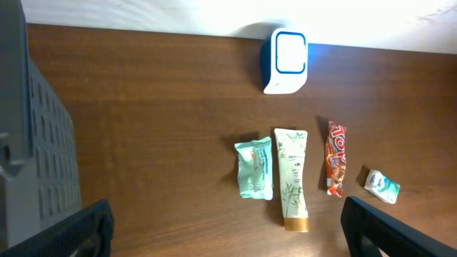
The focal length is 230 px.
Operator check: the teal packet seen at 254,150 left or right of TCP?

right

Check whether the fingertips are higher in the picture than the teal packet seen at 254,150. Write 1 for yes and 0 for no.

0

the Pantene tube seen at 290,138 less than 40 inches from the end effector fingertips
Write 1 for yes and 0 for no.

1

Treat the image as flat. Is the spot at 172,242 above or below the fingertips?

below

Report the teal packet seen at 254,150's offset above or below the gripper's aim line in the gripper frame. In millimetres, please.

down 170 millimetres

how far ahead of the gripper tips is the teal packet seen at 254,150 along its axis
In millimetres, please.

327 millimetres

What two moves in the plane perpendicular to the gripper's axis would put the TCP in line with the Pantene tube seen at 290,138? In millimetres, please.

right 136 millimetres; down 173 millimetres

